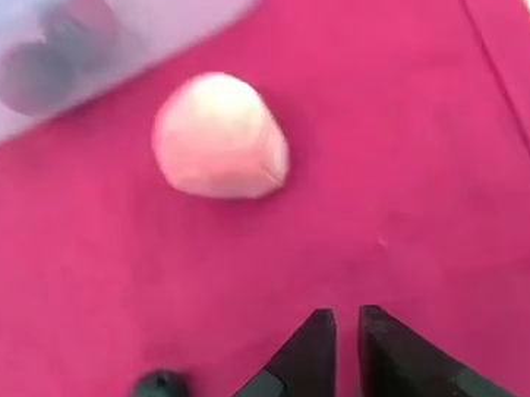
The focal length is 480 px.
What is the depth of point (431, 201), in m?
0.119
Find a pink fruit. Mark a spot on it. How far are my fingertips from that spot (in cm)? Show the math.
Where the fingertips would meet: pixel (343, 328), depth ≈ 11.0 cm
Pink fruit: pixel (218, 135), depth ≈ 11.0 cm
Forward = object depth - fingertip depth = 11.0 - 11.0 = 0.0 cm
Right of the fingertips ≈ -2.9 cm
Down from the fingertips ≈ -4.4 cm
Straight-line distance = √(forward² + right² + down²) = √(0.0² + (-2.9)² + (-4.4)²) = 5.3 cm
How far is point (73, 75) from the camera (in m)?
0.137
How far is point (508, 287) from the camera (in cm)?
11.3
